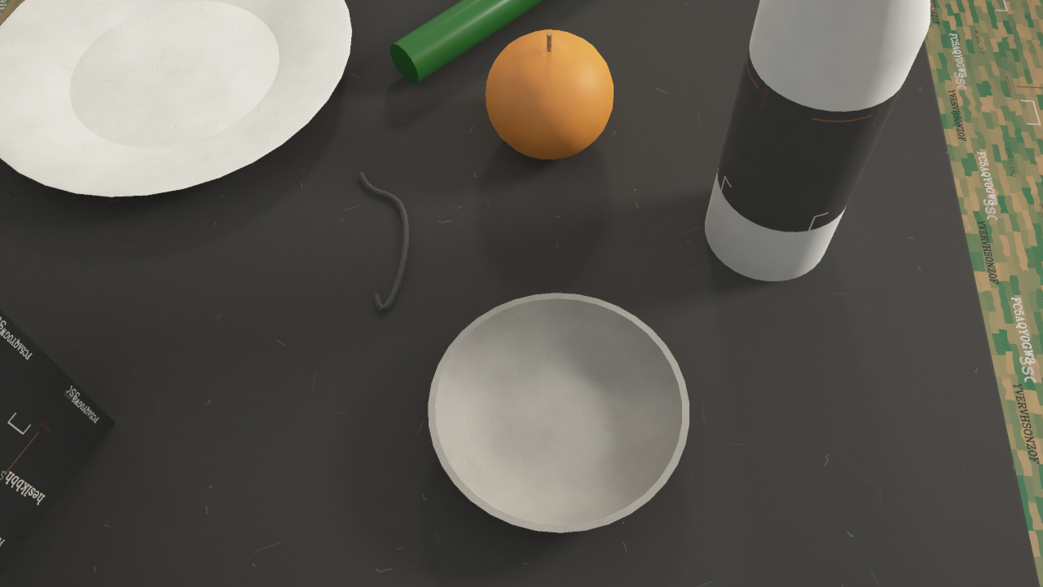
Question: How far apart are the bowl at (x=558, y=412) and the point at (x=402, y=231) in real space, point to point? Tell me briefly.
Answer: Roughly 0.126 m in a straight line.

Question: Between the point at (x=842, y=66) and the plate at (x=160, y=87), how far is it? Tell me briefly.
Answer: approx 0.369 m

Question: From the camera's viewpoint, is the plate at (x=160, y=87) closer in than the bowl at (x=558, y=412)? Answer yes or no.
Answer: no

